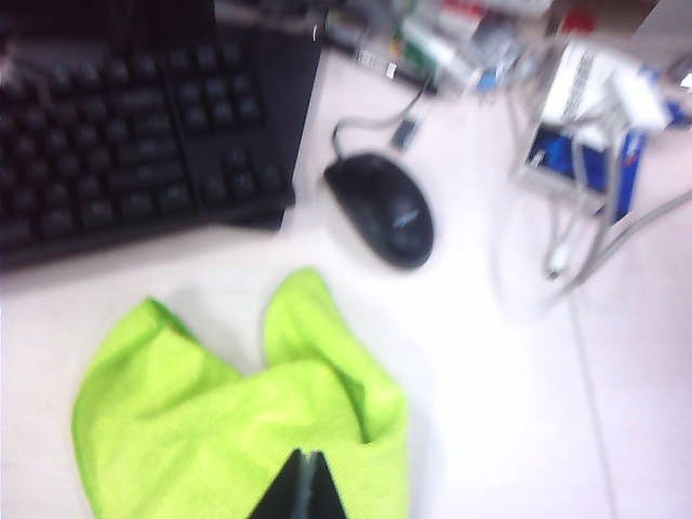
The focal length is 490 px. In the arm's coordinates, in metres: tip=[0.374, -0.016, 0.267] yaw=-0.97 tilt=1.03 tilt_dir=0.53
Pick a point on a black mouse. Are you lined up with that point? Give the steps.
Black mouse: pixel (381, 199)
Where the gripper would land, going straight down: (291, 515)
Gap right in the picture ≈ 0.049 m
Gap up in the picture ≈ 0.206 m
Picture right, in the arm's axes = (cos(yaw), sin(yaw)) = (cos(-0.97), sin(-0.97)) = (0.565, -0.825)
Picture up, in the arm's axes = (-sin(yaw), cos(yaw)) = (0.825, 0.565)
Move = gap right × picture right + gap up × picture up = 0.049 × (0.565, -0.825) + 0.206 × (0.825, 0.565) = (0.198, 0.076) m
Goal = tip + move = (0.374, -0.016) + (0.198, 0.076) = (0.572, 0.060) m
Length of the move = √(0.198² + 0.076²) = 0.212 m
Lined up (within 0.02 m)? 0.212 ≥ 0.02, so no
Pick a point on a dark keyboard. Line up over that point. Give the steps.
Dark keyboard: pixel (137, 145)
Where the gripper would land, going straight down: (291, 515)
Gap right in the picture ≈ -0.122 m
Gap up in the picture ≈ 0.218 m
Picture right, in the arm's axes = (cos(yaw), sin(yaw)) = (cos(-0.97), sin(-0.97)) = (0.565, -0.825)
Picture up, in the arm's axes = (-sin(yaw), cos(yaw)) = (0.825, 0.565)
Move = gap right × picture right + gap up × picture up = -0.122 × (0.565, -0.825) + 0.218 × (0.825, 0.565) = (0.111, 0.224) m
Goal = tip + move = (0.374, -0.016) + (0.111, 0.224) = (0.485, 0.208) m
Length of the move = √(0.111² + 0.224²) = 0.250 m
Lined up before the move (within 0.02 m)? 0.250 ≥ 0.02, so no
